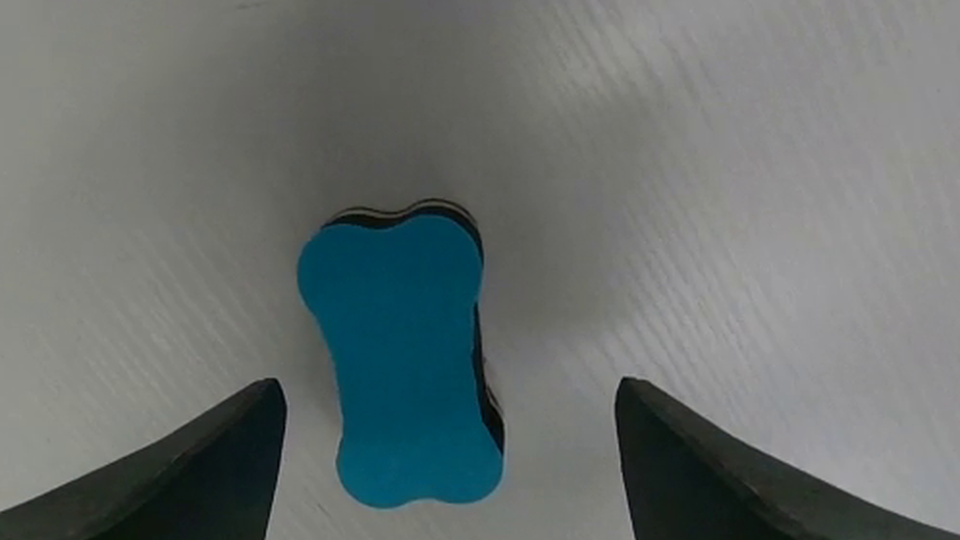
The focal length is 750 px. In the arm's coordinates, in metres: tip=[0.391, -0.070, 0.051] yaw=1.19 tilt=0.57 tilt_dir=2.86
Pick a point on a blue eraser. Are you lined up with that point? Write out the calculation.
Blue eraser: pixel (388, 282)
Spot straight below the gripper: (453, 358)
Offset right in the picture ≈ -0.014 m
Offset up in the picture ≈ 0.018 m
Picture right, in the arm's axes = (cos(yaw), sin(yaw)) = (cos(1.19), sin(1.19)) = (0.372, 0.928)
Picture up, in the arm's axes = (-sin(yaw), cos(yaw)) = (-0.928, 0.372)
Move = offset right × picture right + offset up × picture up = -0.014 × (0.372, 0.928) + 0.018 × (-0.928, 0.372) = (-0.022, -0.006) m
Goal = tip + move = (0.391, -0.070) + (-0.022, -0.006) = (0.369, -0.076) m
Distance to move = √((-0.022)² + (-0.006)²) = 0.023 m
Lined up (within 0.02 m)? 0.023 ≥ 0.02, so no
